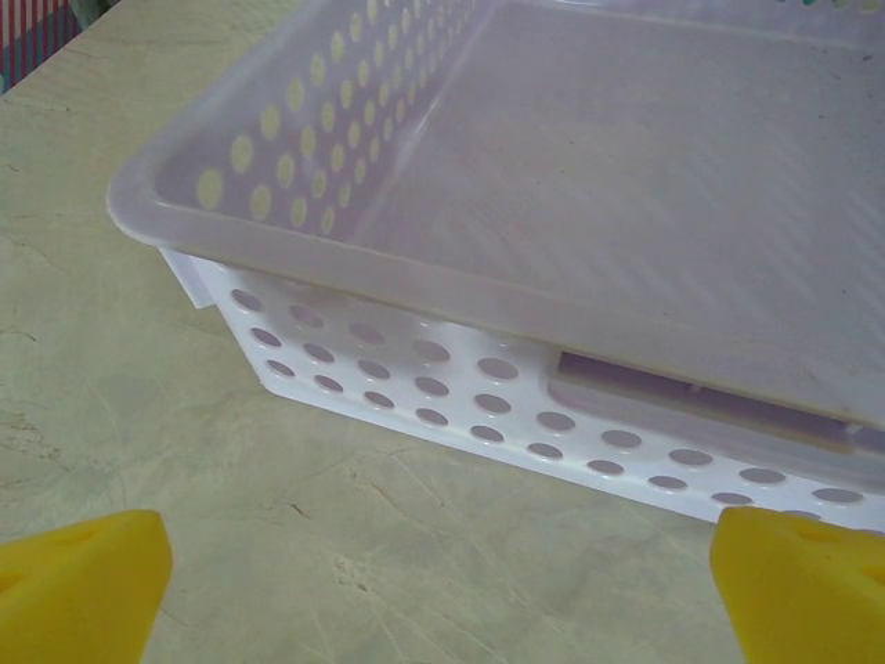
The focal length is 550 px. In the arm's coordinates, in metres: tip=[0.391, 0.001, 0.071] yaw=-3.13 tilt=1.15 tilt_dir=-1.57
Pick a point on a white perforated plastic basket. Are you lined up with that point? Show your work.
White perforated plastic basket: at (628, 187)
Going straight down, the gripper lands at: (433, 615)
Error right in the image ~ 0.083 m
Error up in the image ~ 0.164 m
Image right, in the arm's axes = (cos(yaw), sin(yaw)) = (cos(-3.13), sin(-3.13)) = (-1.000, -0.012)
Image up, in the arm's axes = (-sin(yaw), cos(yaw)) = (0.012, -1.000)
Move = error right * image right + error up * image up = 0.083 * (-1.000, -0.012) + 0.164 * (0.012, -1.000) = (-0.081, -0.165) m
Goal = tip + move = (0.391, 0.001) + (-0.081, -0.165) = (0.310, -0.164) m
Length of the move = sqrt((-0.081)**2 + (-0.165)**2) = 0.184 m
Lined up (within 0.02 m)? 0.184 >= 0.02, so no
